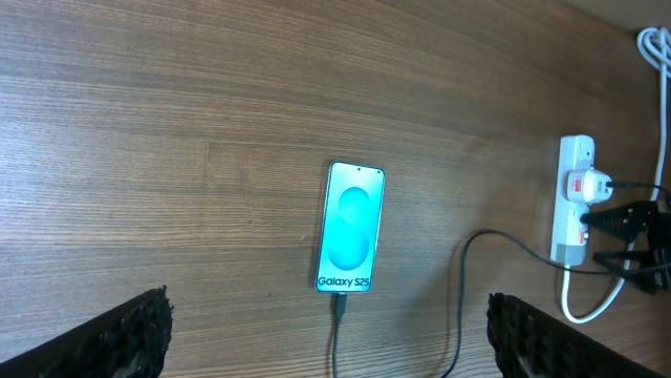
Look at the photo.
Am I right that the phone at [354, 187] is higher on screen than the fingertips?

Yes.

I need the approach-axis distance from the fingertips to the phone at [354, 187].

0.279 m ahead.

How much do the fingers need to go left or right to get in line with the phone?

0.021 m to the right, roughly.

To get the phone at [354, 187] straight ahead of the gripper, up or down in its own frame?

It's down.

